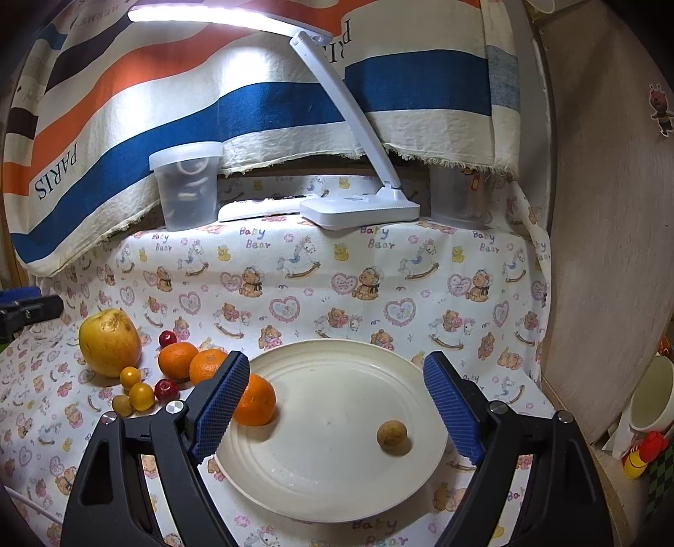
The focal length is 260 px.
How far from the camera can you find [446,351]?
26.8cm

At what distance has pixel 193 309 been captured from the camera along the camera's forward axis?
0.303 m

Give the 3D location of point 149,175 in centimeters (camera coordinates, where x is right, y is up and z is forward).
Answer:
(-26.1, 15.1, 26.7)

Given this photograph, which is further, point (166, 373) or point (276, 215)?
point (276, 215)

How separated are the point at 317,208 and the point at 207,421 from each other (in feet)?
0.749

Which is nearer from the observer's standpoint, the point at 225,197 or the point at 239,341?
the point at 239,341

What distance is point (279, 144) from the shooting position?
285 millimetres

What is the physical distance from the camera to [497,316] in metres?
0.264

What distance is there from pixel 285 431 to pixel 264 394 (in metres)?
0.039

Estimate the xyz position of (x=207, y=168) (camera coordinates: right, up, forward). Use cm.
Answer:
(-16.3, 14.5, 27.1)

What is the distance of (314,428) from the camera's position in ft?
0.637

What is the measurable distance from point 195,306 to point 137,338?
92 mm

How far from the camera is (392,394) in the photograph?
228mm

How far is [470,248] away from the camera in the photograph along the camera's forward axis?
265 millimetres

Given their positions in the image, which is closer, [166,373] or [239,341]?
[166,373]

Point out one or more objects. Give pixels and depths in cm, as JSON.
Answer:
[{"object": "plate", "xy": [337, 484], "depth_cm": 14.6}]

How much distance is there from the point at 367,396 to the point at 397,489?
102 mm

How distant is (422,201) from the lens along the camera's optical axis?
1.114 ft
